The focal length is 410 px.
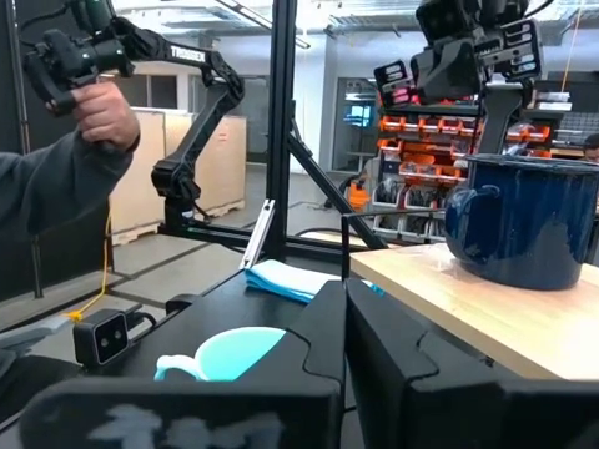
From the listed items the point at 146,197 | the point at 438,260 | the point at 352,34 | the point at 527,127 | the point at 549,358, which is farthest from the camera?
the point at 352,34

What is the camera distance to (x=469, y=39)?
1.393 ft

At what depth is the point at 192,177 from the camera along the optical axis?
2.817 feet

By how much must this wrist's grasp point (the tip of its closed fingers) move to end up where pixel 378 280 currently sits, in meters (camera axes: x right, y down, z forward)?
(0.049, 0.023, 0.199)

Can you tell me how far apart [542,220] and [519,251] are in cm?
2.7

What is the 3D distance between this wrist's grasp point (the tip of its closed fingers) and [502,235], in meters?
0.227

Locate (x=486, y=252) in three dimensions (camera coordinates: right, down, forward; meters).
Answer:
(0.139, 0.021, 0.298)

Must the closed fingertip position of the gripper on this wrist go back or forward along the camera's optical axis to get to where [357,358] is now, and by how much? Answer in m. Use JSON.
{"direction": "back", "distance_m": 0.024}

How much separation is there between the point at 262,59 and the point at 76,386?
4.935m

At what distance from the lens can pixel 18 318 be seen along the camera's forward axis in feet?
6.907

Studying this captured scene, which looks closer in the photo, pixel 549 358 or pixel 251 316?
pixel 549 358

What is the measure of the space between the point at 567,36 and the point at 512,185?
433.9cm

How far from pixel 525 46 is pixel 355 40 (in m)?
4.557

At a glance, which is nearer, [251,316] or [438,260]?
[438,260]

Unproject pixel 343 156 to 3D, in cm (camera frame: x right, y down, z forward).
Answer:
(52.9, -80.9, 481.9)

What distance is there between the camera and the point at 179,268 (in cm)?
295.4

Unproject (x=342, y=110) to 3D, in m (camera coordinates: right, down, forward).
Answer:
(0.505, -1.334, 4.729)

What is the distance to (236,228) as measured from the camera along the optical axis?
86.4 cm

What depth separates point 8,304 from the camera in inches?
87.88

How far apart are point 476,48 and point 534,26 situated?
0.056 m

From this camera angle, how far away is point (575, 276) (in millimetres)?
289

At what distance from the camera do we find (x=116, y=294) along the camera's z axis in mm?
2484

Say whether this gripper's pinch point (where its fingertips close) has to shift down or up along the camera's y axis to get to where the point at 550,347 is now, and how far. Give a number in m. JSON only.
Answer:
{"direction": "down", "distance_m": 0.046}

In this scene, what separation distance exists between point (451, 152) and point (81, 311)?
7.269 feet

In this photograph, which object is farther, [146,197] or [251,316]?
[146,197]

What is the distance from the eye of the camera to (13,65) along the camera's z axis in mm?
2063

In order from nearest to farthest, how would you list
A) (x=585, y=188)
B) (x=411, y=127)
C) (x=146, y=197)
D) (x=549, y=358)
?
(x=549, y=358)
(x=585, y=188)
(x=411, y=127)
(x=146, y=197)
